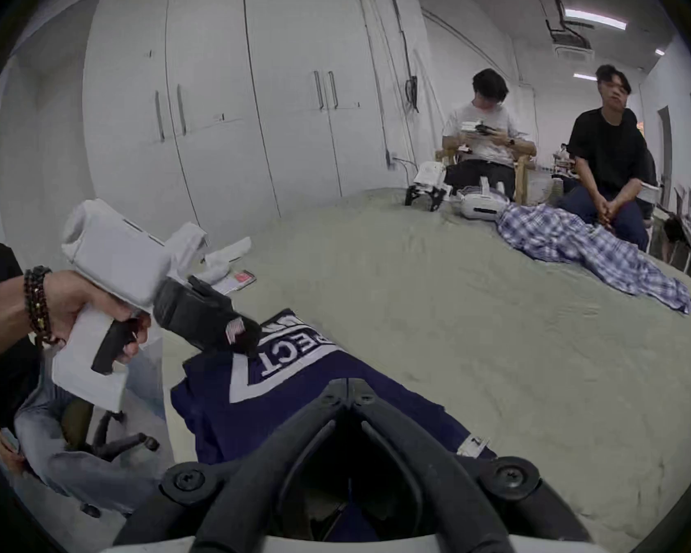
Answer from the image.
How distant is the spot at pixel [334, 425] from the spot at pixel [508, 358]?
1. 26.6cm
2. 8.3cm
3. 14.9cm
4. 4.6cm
1. 26.6cm
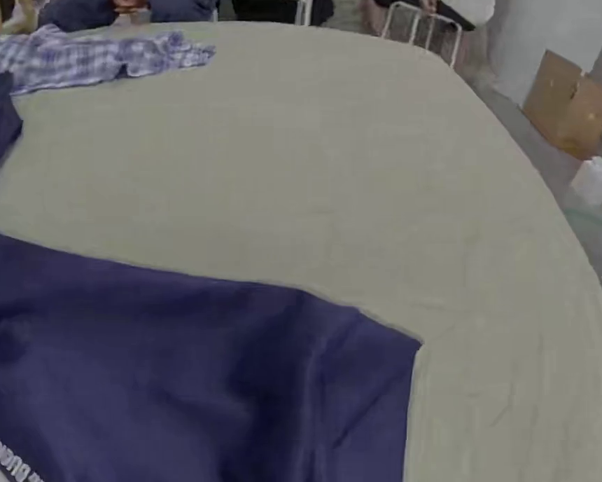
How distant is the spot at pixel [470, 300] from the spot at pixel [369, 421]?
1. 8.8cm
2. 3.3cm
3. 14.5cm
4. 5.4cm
3. 14.5cm
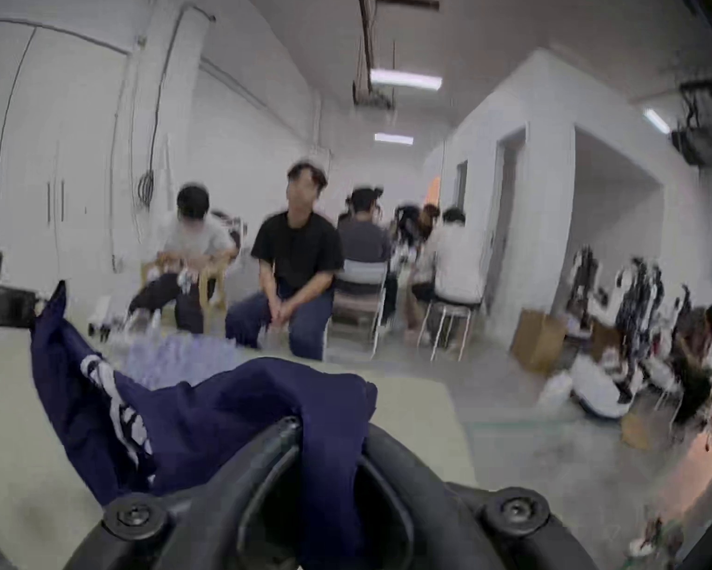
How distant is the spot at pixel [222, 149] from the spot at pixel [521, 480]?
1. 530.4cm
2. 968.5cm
1. 530.4cm
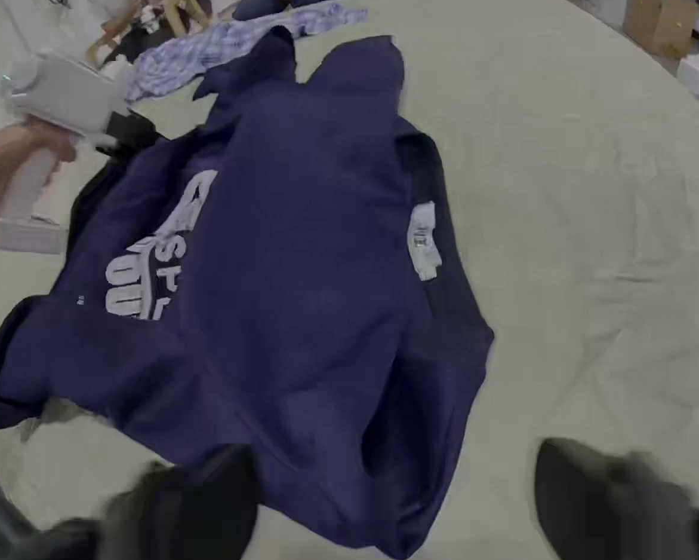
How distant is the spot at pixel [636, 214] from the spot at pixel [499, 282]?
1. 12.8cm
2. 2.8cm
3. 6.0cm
1. 12.8cm
